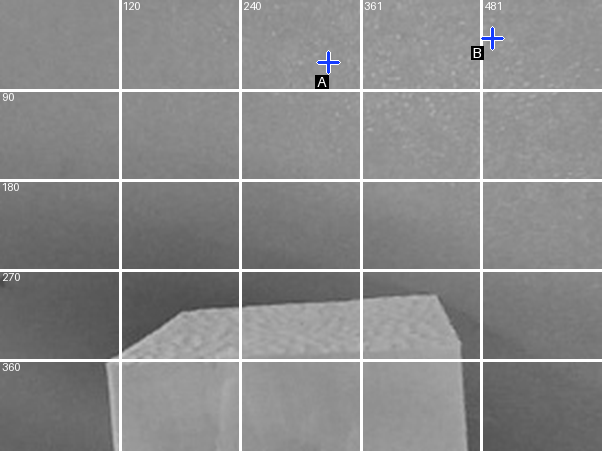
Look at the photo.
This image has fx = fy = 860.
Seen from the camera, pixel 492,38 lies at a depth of 188 mm.
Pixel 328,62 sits 191 mm from the camera.
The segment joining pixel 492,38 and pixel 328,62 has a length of 36 mm.
